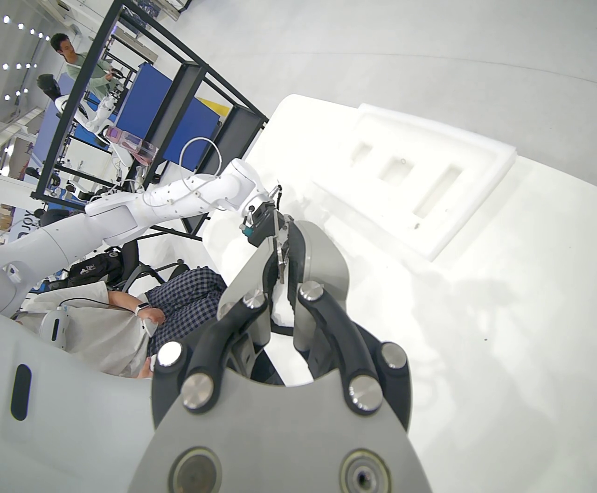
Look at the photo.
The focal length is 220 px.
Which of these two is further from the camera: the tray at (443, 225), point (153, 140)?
point (153, 140)
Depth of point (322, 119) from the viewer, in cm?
58.6
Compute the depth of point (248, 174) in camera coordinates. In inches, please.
18.5
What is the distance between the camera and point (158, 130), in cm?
105.2
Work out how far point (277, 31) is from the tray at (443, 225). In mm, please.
2505
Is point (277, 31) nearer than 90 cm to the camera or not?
no
